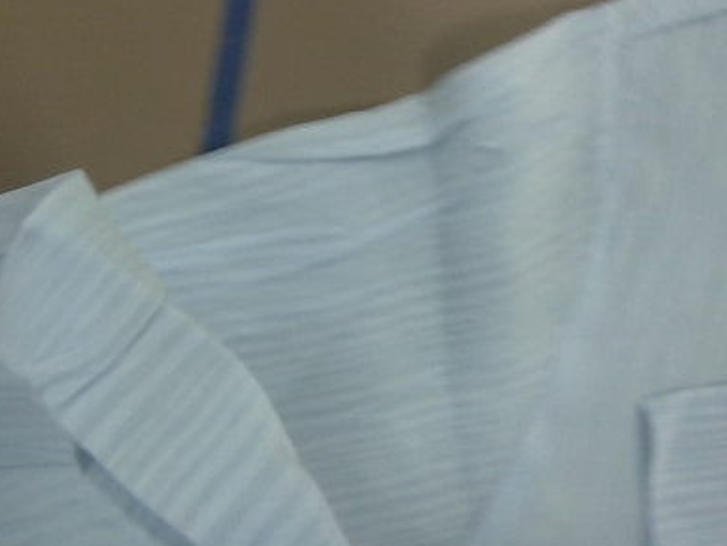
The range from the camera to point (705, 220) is 32.9 cm.
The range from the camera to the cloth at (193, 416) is 22.6 cm.
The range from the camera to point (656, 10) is 31.8 cm.
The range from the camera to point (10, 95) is 25.7 cm.
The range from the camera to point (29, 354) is 23.2 cm.
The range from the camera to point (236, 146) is 27.8 cm.
